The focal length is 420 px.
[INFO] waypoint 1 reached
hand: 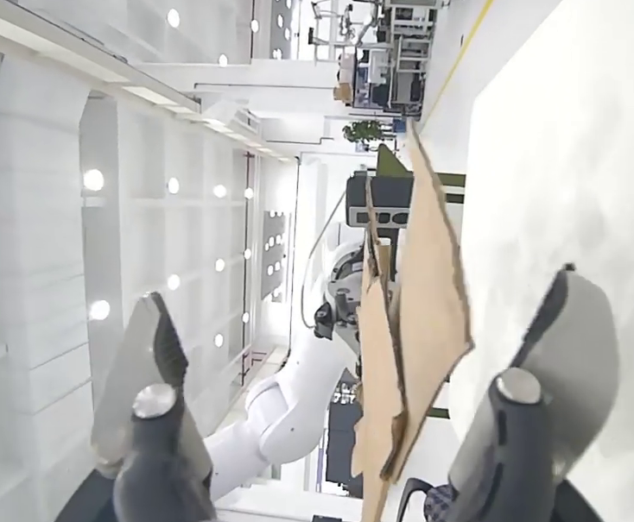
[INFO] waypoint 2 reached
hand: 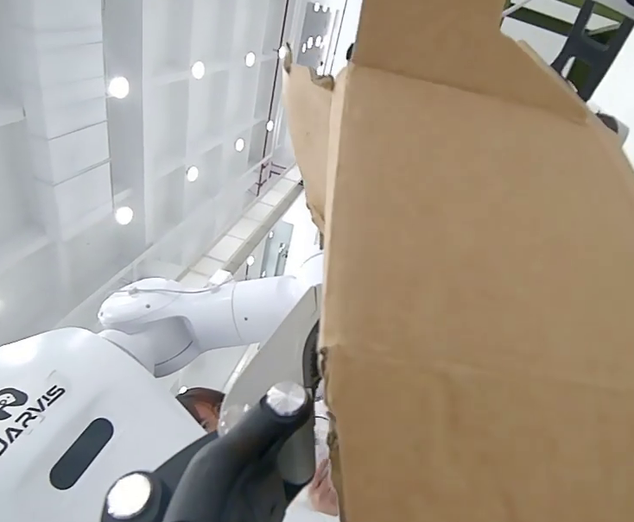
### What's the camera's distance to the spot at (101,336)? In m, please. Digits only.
0.49

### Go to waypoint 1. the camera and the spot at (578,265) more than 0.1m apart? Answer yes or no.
Yes

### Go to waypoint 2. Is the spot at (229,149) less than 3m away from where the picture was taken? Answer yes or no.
No

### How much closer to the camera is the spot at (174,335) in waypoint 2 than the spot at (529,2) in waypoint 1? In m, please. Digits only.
1.34

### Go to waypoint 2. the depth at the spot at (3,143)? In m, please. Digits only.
3.93

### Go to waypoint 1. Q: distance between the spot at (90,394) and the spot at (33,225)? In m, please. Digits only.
1.88

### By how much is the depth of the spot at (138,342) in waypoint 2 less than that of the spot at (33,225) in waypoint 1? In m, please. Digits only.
3.74

